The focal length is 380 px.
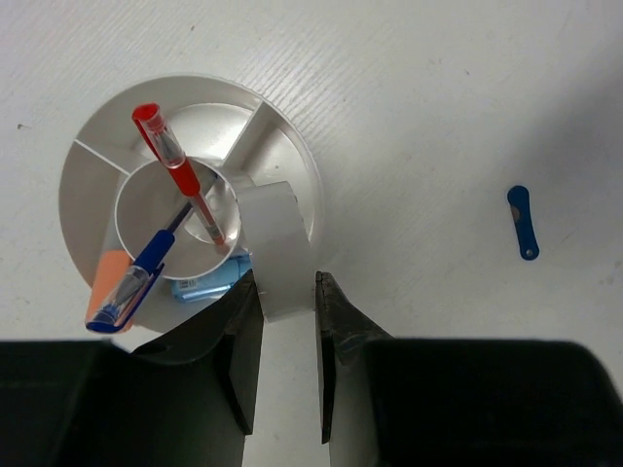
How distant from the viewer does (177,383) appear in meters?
0.05

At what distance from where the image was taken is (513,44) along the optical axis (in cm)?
29.0

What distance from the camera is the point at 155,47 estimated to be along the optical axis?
11.21 inches

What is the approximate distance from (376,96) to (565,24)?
0.15m

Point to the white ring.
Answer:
[277,248]

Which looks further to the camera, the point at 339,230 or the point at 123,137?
the point at 339,230

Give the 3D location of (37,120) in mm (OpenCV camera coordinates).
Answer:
(-206, -90, 291)

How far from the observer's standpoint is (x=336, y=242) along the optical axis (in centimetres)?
31.2

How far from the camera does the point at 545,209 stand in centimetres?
31.2

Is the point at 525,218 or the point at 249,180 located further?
the point at 525,218

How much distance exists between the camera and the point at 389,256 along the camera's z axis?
31.5 cm

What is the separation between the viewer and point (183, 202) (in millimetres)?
214

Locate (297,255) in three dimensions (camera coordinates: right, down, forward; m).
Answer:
(-0.002, 0.006, 0.125)

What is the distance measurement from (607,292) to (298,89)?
1.024 ft

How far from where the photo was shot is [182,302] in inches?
10.29

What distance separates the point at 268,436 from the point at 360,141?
0.878ft

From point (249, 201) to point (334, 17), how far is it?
22.2 cm
